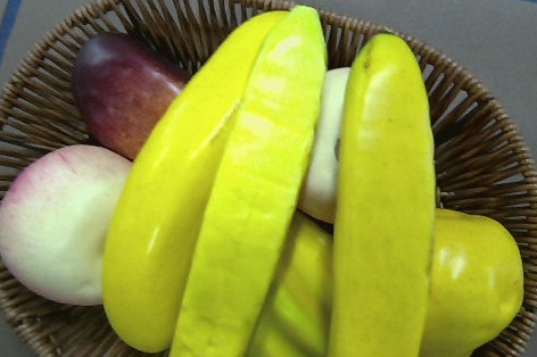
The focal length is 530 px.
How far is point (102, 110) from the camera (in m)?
0.275
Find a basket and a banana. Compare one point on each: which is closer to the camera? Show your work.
Basket: pixel (183, 18), depth ≈ 30.4 cm
Banana: pixel (156, 221), depth ≈ 22.1 cm
Compare the depths: 22.1 < 30.4
Answer: banana
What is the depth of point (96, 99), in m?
0.276
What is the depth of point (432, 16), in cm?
31.3
